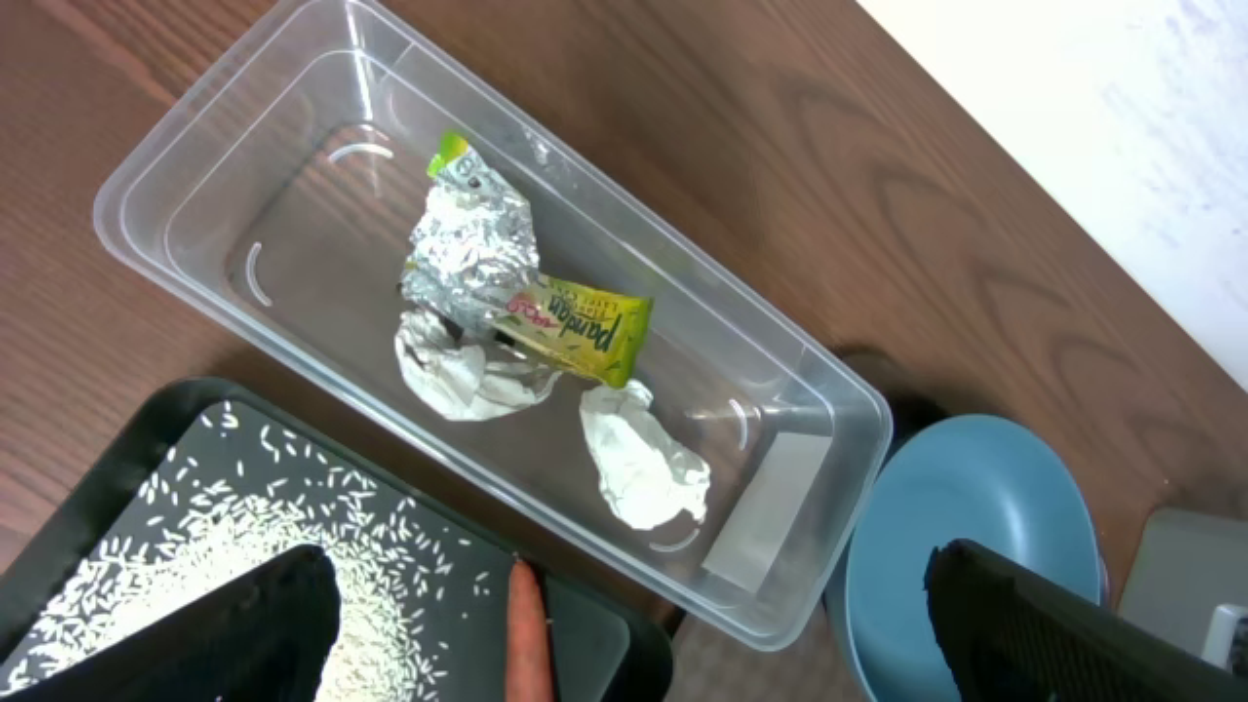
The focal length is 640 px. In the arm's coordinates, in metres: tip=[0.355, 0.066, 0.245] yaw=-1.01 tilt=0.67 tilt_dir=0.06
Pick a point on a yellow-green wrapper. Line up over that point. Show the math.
Yellow-green wrapper: pixel (578, 322)
Spot straight below the gripper: (458, 474)
Offset right in the image ≈ 0.055 m
Offset up in the image ≈ 0.076 m
Image right, in the arm's axes = (cos(yaw), sin(yaw)) = (cos(-1.01), sin(-1.01)) = (0.532, -0.847)
Image up, in the arm's axes = (-sin(yaw), cos(yaw)) = (0.847, 0.532)
Move = offset right × image right + offset up × image up = 0.055 × (0.532, -0.847) + 0.076 × (0.847, 0.532) = (0.094, -0.006) m
Goal = tip + move = (0.355, 0.066) + (0.094, -0.006) = (0.449, 0.060) m
Distance to move = √(0.094² + (-0.006)²) = 0.094 m
Lined up to begin with (within 0.02 m)? 0.094 ≥ 0.02, so no
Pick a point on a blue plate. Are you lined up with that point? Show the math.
Blue plate: pixel (977, 484)
Spot straight below the gripper: (458, 474)
Offset right in the image ≈ 0.350 m
Offset up in the image ≈ -0.013 m
Image right, in the arm's axes = (cos(yaw), sin(yaw)) = (cos(-1.01), sin(-1.01)) = (0.532, -0.847)
Image up, in the arm's axes = (-sin(yaw), cos(yaw)) = (0.847, 0.532)
Move = offset right × image right + offset up × image up = 0.350 × (0.532, -0.847) + (-0.013) × (0.847, 0.532) = (0.175, -0.303) m
Goal = tip + move = (0.355, 0.066) + (0.175, -0.303) = (0.530, -0.237) m
Distance to move = √(0.175² + (-0.303)²) = 0.350 m
Lined up (within 0.02 m)? 0.350 ≥ 0.02, so no
